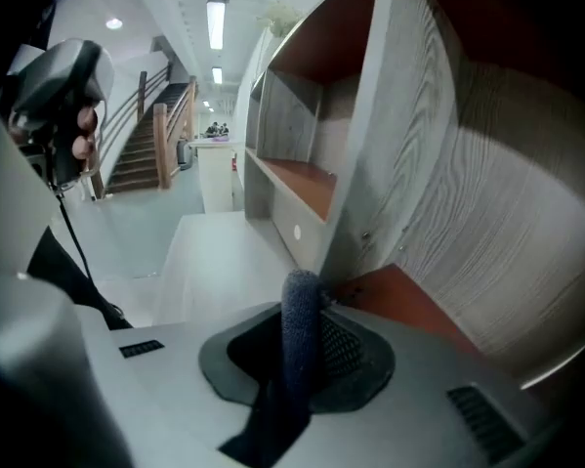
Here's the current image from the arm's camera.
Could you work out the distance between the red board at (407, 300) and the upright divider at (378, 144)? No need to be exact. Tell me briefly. It's about 155 mm.
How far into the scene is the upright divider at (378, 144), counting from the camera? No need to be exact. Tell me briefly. It's 61 mm away.
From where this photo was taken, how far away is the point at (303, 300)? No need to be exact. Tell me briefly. The point at (303, 300) sits about 89 mm away.
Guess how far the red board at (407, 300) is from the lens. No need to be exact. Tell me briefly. Approximately 124 mm.
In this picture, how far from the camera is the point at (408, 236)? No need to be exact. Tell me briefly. Looks like 146 mm.
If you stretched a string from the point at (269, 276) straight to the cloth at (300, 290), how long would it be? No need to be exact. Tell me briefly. Around 390 mm, point to point.
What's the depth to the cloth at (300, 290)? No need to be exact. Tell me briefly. Roughly 92 mm from the viewpoint.
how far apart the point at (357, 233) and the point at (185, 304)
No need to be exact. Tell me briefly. It's about 465 mm.
